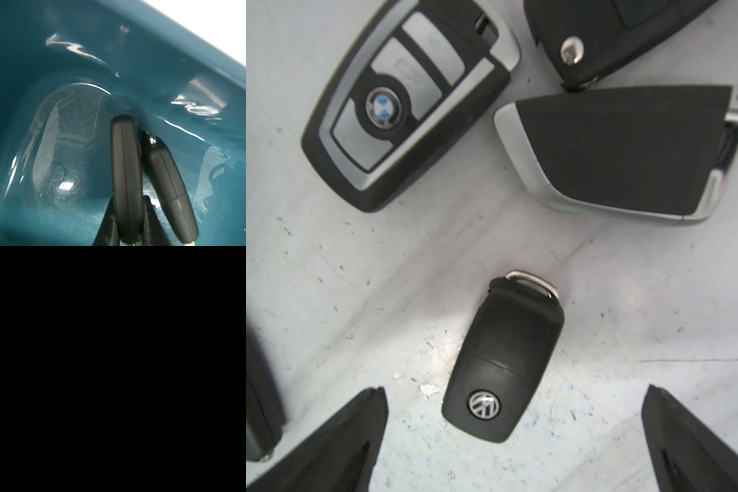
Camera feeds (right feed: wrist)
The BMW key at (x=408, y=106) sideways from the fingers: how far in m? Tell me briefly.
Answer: Roughly 0.034 m left.
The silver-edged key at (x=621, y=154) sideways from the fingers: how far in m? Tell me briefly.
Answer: Roughly 0.033 m right.
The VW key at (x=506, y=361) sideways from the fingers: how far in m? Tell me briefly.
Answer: Roughly 0.004 m left.
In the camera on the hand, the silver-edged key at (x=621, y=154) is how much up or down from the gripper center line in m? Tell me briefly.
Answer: It's 0.073 m up.
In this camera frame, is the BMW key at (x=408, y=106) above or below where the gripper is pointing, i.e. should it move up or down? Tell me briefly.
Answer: It has to go up to point at the BMW key at (x=408, y=106).
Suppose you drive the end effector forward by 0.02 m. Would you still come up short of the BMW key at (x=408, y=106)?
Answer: yes
